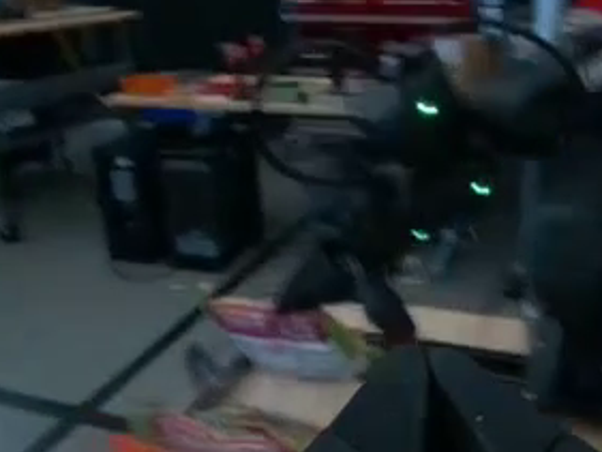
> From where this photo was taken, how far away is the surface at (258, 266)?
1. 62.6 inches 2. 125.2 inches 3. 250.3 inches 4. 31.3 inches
2
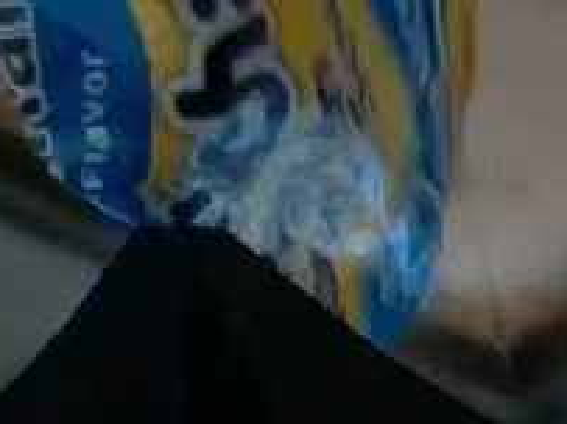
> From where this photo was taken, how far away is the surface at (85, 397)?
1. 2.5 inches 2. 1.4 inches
1
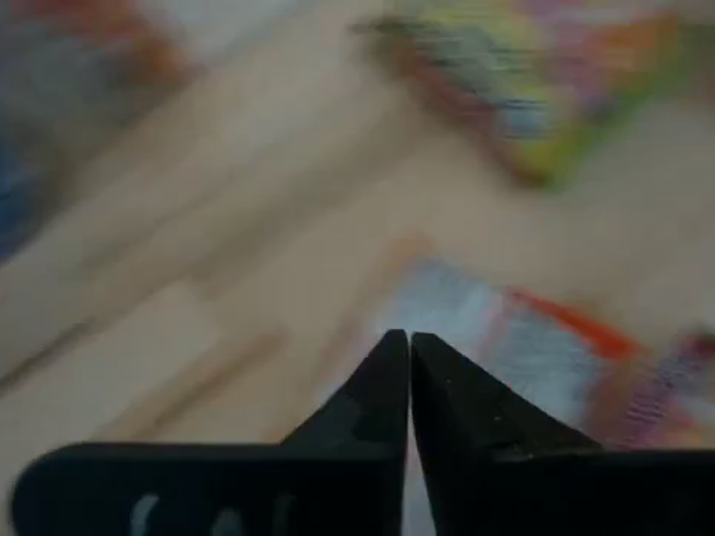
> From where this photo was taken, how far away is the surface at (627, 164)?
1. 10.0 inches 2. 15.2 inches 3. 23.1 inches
1
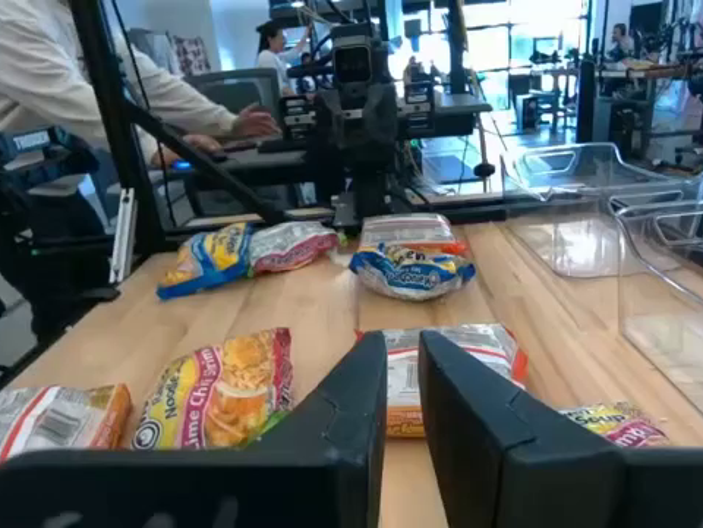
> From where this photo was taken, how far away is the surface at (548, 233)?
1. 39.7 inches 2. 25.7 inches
2
